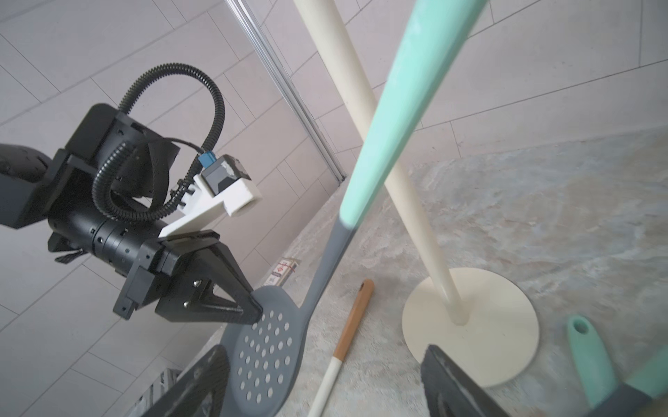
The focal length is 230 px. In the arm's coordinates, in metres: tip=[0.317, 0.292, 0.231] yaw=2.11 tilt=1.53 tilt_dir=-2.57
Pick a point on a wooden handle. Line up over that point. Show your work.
Wooden handle: at (365, 293)
Spot straight below the gripper: below the image
Offset right in the image: about -0.052 m
Offset up in the image: about 0.221 m
Image right, in the arm's axes = (cos(yaw), sin(yaw)) = (cos(2.11), sin(2.11)) = (-0.513, 0.858)
Image up, in the arm's axes = (-sin(yaw), cos(yaw)) = (-0.858, -0.513)
Move = offset right * image right + offset up * image up = -0.052 * (-0.513, 0.858) + 0.221 * (-0.858, -0.513) = (-0.163, -0.158) m
Goal = tip + move = (0.317, 0.292) + (-0.163, -0.158) = (0.154, 0.134) m
Length of the move = sqrt((-0.163)^2 + (-0.158)^2) = 0.227 m
Lined up already (within 0.02 m)? 0.227 >= 0.02, so no
